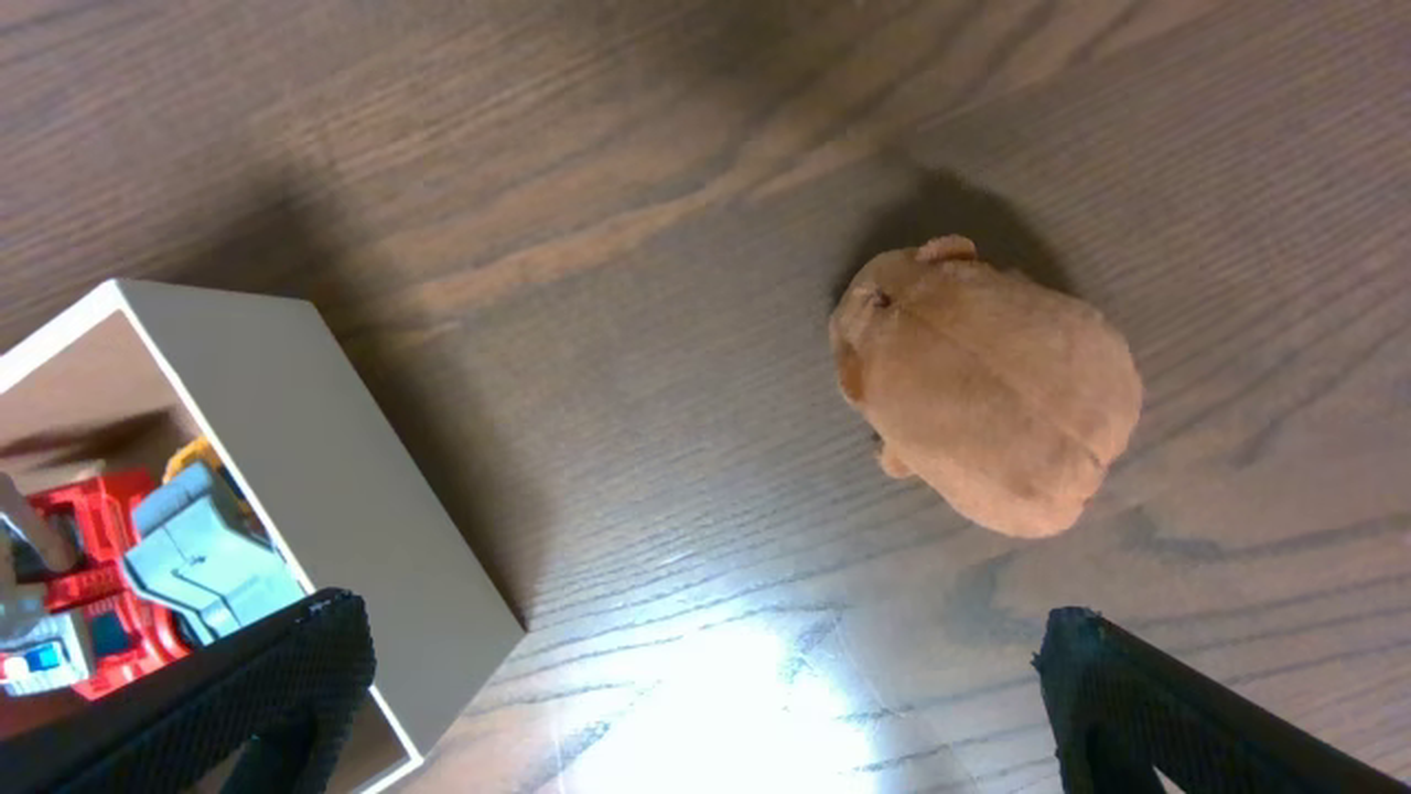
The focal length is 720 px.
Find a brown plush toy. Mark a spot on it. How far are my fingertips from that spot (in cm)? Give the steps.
Where the fingertips would meet: pixel (697, 656), depth ≈ 9.5 cm
Brown plush toy: pixel (986, 371), depth ≈ 22.5 cm
Ahead = object depth - fingertip depth = 22.5 - 9.5 = 13.0 cm
Right of the fingertips ≈ 9.1 cm
Down from the fingertips ≈ -4.2 cm
Straight-line distance = √(ahead² + right² + down²) = √(13.0² + 9.1² + (-4.2)²) = 16.4 cm
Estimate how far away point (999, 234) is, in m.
0.299
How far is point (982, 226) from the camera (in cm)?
29.9
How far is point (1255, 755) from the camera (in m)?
0.060
